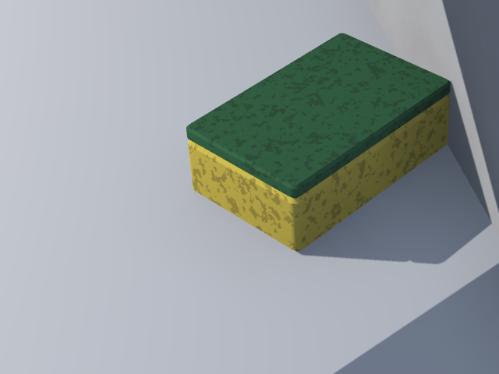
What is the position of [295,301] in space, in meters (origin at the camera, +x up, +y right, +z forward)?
(-0.041, 0.017, 0.447)

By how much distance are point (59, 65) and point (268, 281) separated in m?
0.184

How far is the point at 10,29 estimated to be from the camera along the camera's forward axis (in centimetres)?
61.1

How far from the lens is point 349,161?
18.29 inches

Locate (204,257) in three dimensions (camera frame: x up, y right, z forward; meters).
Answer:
(-0.027, -0.017, 0.469)

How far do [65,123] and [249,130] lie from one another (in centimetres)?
10.6

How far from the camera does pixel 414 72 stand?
500 millimetres

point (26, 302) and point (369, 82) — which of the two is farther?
point (369, 82)

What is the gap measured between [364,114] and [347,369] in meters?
0.109

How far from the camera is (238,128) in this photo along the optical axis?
0.477 metres

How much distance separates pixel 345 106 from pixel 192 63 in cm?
11.5

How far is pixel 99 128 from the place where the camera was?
1.772 feet

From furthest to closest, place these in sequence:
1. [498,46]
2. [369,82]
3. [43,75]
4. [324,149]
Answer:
[43,75] → [369,82] → [324,149] → [498,46]

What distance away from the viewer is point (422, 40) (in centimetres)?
52.6

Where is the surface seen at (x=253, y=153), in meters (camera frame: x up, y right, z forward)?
(0.013, 0.002, 0.464)

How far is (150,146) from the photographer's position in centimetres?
52.7

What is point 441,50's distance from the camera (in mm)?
501

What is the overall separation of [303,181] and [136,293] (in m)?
0.074

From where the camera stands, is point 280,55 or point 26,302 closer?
point 26,302

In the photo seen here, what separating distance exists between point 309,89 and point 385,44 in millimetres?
98

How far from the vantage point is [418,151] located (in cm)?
49.8

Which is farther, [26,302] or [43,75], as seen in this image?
[43,75]

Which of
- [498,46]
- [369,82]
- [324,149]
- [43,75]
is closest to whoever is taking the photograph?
[498,46]
